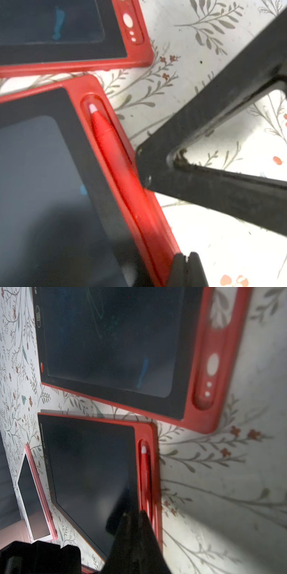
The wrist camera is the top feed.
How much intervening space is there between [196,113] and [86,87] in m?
0.065

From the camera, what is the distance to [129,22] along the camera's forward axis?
13.6 cm

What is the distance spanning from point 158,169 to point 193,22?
0.359 ft

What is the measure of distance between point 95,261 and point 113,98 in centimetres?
6.7

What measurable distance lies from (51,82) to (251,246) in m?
0.124

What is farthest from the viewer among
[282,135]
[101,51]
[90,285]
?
[282,135]

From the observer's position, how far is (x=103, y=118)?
0.114 m

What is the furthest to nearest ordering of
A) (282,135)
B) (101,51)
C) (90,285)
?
(282,135) → (101,51) → (90,285)

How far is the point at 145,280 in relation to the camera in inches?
4.13

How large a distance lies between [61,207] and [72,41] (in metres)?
0.072

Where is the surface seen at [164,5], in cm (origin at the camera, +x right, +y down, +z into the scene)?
(1.4, -8.2, 14.9)

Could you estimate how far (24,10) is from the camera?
0.118 meters

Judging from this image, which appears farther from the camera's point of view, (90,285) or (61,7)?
(61,7)

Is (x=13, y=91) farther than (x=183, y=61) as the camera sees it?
No

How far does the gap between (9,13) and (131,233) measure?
10.6cm

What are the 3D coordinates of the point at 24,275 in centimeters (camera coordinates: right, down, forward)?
(-4.0, 4.3, 9.6)

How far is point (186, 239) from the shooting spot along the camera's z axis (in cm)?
11.5

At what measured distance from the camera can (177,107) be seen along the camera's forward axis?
0.132m

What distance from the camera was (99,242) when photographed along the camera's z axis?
0.104 meters

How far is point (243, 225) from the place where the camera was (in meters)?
0.124

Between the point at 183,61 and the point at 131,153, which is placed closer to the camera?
the point at 131,153

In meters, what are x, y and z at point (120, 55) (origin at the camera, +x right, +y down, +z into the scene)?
(-0.011, -0.043, 0.126)

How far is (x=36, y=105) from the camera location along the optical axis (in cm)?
11.1
